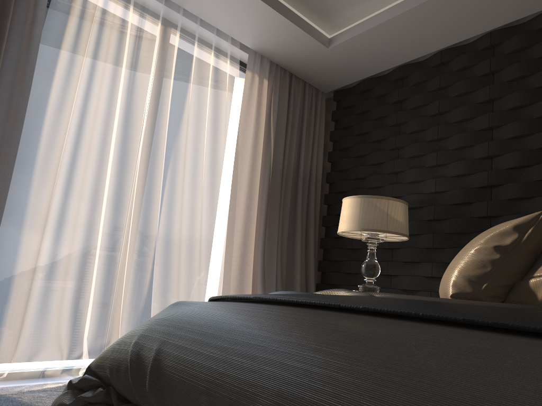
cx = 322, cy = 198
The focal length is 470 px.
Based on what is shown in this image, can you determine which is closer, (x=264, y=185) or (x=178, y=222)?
(x=178, y=222)

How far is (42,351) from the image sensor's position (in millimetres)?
2514

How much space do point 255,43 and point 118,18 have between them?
3.46 ft

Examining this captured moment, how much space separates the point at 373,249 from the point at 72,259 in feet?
5.88

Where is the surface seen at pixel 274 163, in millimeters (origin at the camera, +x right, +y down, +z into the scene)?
(-395, -296, 3895)

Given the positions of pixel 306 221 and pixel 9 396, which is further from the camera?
pixel 306 221

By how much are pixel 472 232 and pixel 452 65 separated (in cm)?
127

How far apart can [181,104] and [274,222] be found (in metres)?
1.17

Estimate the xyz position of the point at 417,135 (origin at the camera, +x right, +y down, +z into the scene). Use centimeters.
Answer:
(73, -48, 357)

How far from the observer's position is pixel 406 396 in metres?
0.65

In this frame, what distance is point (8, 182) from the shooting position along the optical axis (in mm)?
2369

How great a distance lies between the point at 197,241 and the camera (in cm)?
329

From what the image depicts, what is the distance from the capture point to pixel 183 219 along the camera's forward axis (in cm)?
325

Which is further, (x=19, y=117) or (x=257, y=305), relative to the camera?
(x=19, y=117)

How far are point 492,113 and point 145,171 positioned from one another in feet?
7.63

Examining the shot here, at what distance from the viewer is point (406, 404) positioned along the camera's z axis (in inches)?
25.0

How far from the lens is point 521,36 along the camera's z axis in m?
3.02

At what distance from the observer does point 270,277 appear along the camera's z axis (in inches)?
145

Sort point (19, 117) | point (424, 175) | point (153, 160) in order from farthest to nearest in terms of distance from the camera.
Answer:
point (424, 175) > point (153, 160) > point (19, 117)

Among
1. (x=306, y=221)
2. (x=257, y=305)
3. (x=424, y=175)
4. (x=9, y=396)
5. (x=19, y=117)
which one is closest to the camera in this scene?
(x=257, y=305)

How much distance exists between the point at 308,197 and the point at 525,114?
6.46ft

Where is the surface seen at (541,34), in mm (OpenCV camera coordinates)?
(1393, -1040, 2952)

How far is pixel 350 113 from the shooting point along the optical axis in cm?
421
